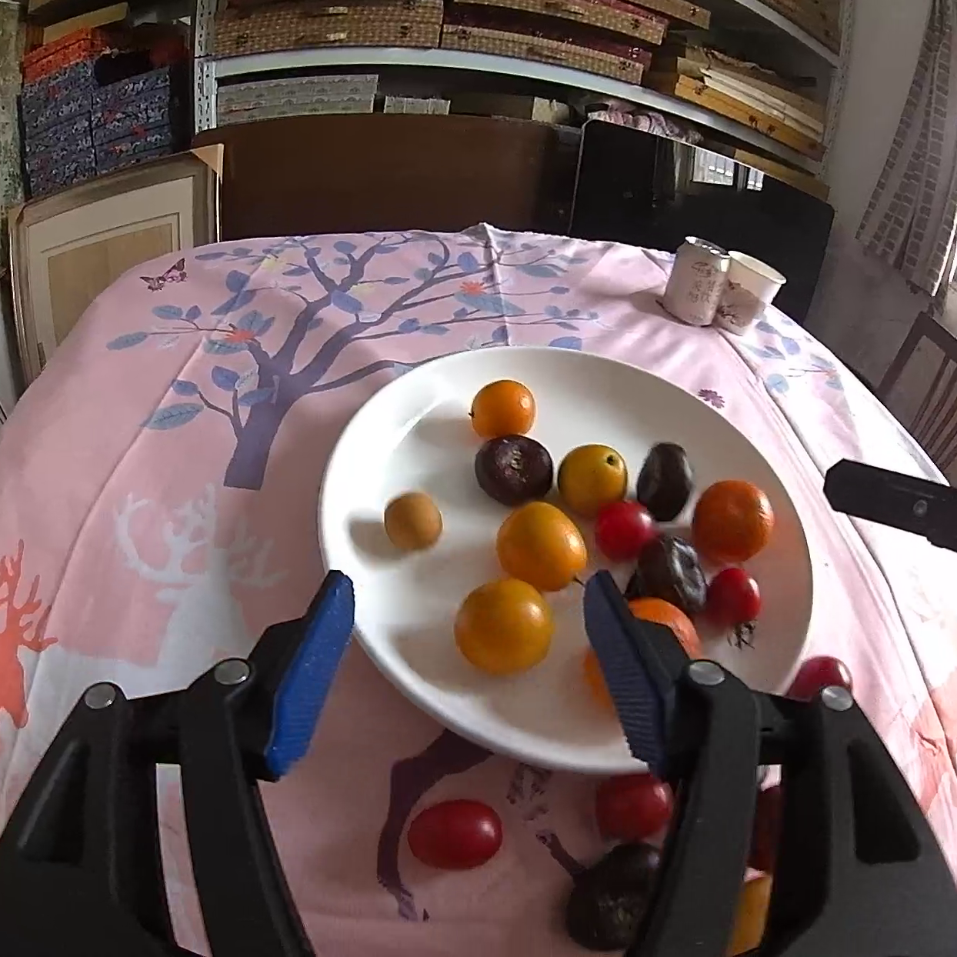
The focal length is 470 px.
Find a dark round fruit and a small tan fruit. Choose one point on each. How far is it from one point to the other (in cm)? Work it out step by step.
Dark round fruit: pixel (665, 481), depth ≈ 22.5 cm
Small tan fruit: pixel (411, 520), depth ≈ 20.4 cm
Difference across the image ≈ 12.5 cm
Depth difference = 22.5 − 20.4 = 2.1 cm
Straight-line distance = √(difference across the image² + depth difference²) = √(12.5² + 2.1²) = 12.7 cm
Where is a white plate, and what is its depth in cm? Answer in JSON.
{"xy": [628, 388], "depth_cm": 30.4}
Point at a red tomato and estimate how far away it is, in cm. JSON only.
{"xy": [454, 834], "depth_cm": 11.9}
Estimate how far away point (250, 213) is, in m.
0.934
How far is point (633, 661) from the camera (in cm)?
8.3
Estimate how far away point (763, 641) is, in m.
0.183
